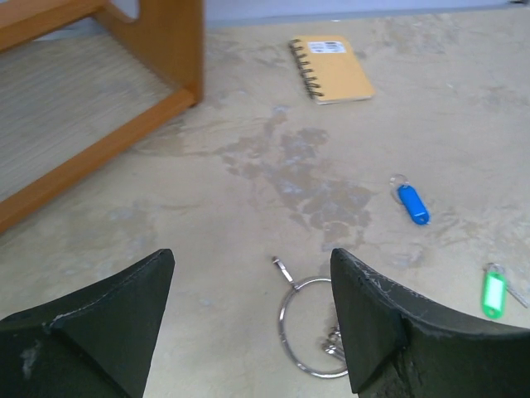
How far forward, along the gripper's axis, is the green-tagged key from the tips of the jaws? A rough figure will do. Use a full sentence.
Only counting the approach direction, the green-tagged key is forward of the fingertip plane by 7 cm.
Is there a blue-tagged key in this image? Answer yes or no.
Yes.
